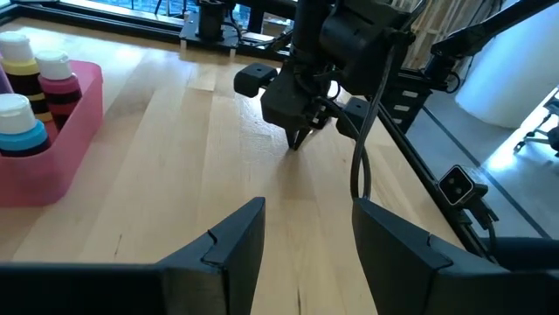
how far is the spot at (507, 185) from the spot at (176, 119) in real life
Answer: 253 cm.
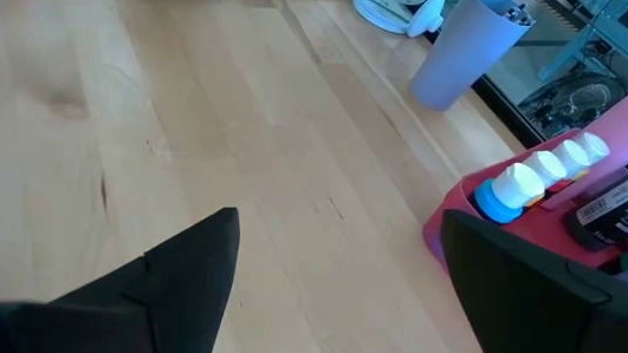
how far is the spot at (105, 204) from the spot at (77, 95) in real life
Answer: 10 cm.
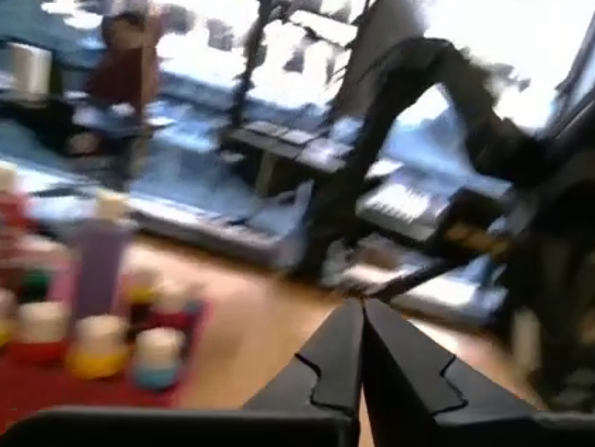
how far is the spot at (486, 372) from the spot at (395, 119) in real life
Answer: 41 cm.
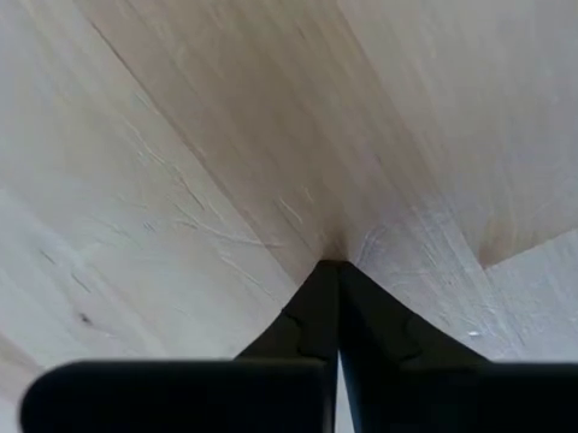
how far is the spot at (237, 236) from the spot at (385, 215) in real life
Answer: 4 cm.
